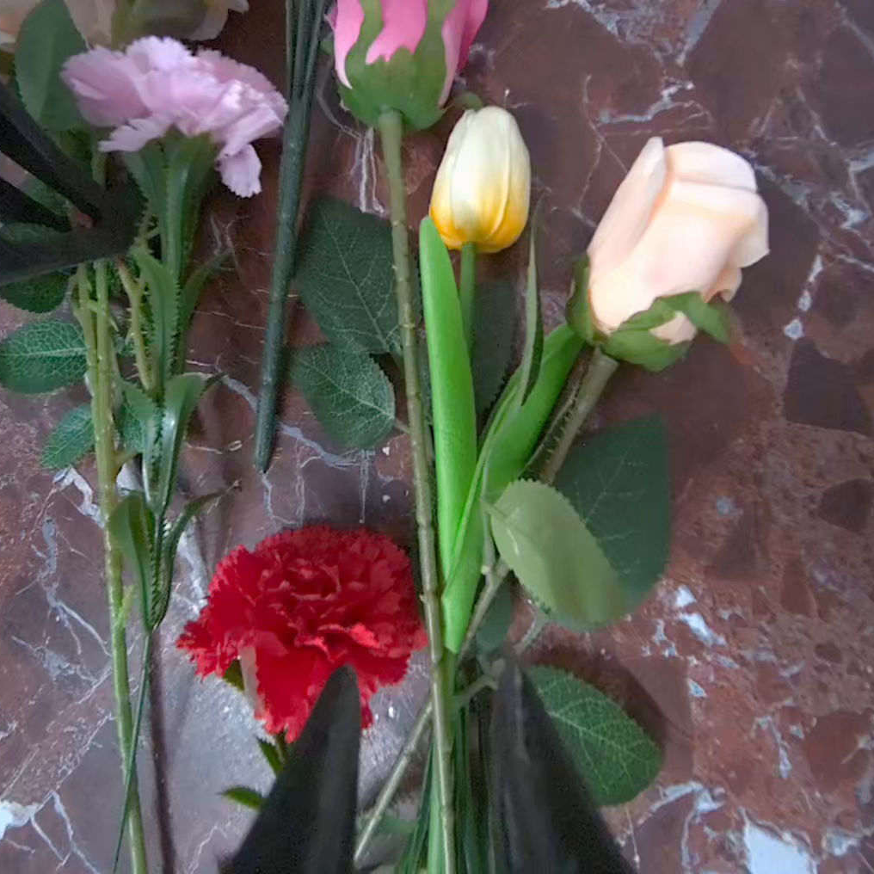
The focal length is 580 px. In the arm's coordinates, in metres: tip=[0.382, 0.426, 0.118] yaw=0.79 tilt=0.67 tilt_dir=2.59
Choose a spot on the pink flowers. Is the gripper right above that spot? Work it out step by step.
Pink flowers: pixel (181, 94)
Spot straight below the gripper: (472, 599)
Error right in the image ≈ -0.085 m
Error up in the image ≈ 0.138 m
Image right, in the arm's axes = (cos(yaw), sin(yaw)) = (cos(0.79), sin(0.79)) = (0.704, 0.710)
Image up, in the arm's axes = (-sin(yaw), cos(yaw)) = (-0.710, 0.704)
Move = error right × image right + error up × image up = -0.085 × (0.704, 0.710) + 0.138 × (-0.710, 0.704) = (-0.158, 0.037) m
Target = tip + move = (0.382, 0.426) + (-0.158, 0.037) = (0.224, 0.463) m
Length of the move = √((-0.158)² + 0.037²) = 0.162 m
Lined up (within 0.02 m)? 0.162 ≥ 0.02, so no
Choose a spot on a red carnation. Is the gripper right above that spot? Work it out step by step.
Red carnation: pixel (302, 620)
Spot straight below the gripper: (472, 599)
Error right in the image ≈ -0.045 m
Error up in the image ≈ -0.003 m
Image right, in the arm's axes = (cos(yaw), sin(yaw)) = (cos(0.79), sin(0.79)) = (0.704, 0.710)
Image up, in the arm's axes = (-sin(yaw), cos(yaw)) = (-0.710, 0.704)
Move = error right × image right + error up × image up = -0.045 × (0.704, 0.710) + (-0.003) × (-0.710, 0.704) = (-0.030, -0.034) m
Target = tip + move = (0.382, 0.426) + (-0.030, -0.034) = (0.352, 0.392) m
Length of the move = √((-0.030)² + (-0.034)²) = 0.045 m
Lined up (within 0.02 m)? 0.045 ≥ 0.02, so no
